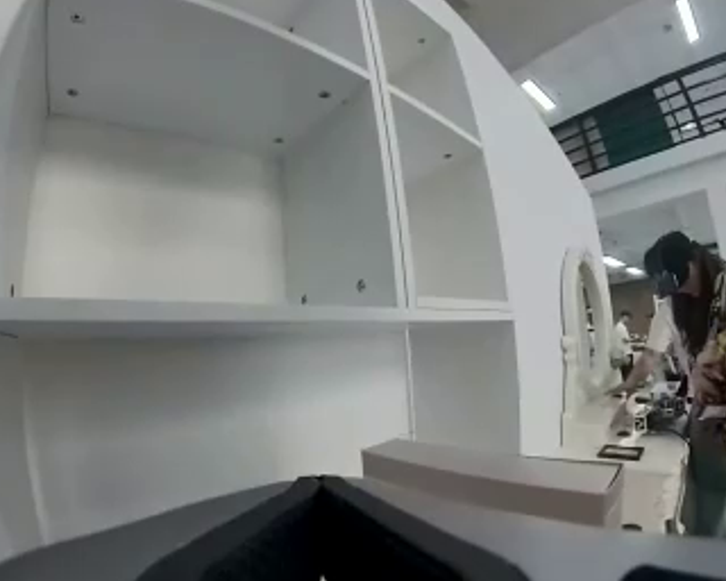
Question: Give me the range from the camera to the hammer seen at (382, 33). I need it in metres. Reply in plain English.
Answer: I don't see the hammer anywhere in the frame.

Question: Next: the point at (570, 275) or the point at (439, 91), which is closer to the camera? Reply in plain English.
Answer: Of the point at (439, 91) and the point at (570, 275), the one nearer the lens is the point at (439, 91).

